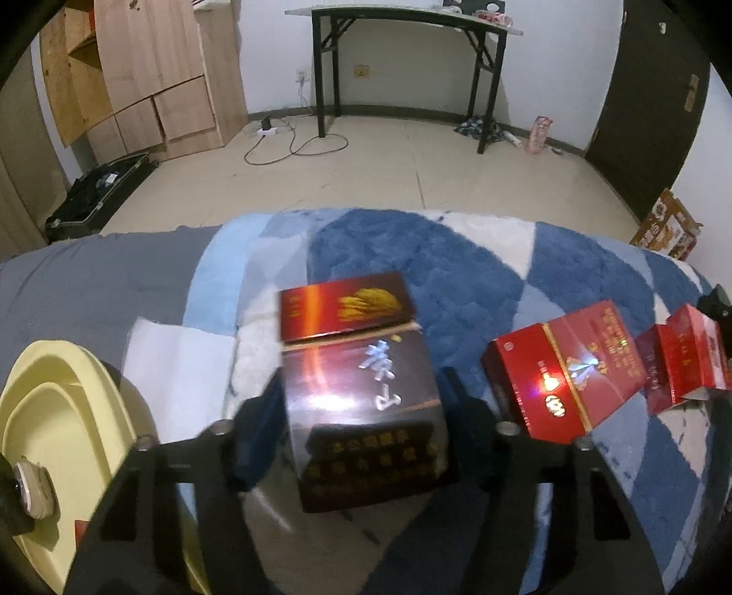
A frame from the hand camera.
the blanket at (411, 247) z distance from camera	15.2 cm.
camera range to the red box at (567, 371)	9.1 cm.
viewer distance to the tiled floor at (411, 155)	111.2 cm.
pixel (247, 320) distance from the tiled floor at (411, 155)	122.1 cm.
pixel (344, 251) range from camera	15.2 cm.
distance between pixel (312, 330) and the red box at (567, 371)	10.8 cm.
front-most of the dark brown box at (361, 412), pixel (372, 172)	The dark brown box at (361, 412).
distance the dark brown box at (361, 412) to the blanket at (411, 247)	9.7 cm.
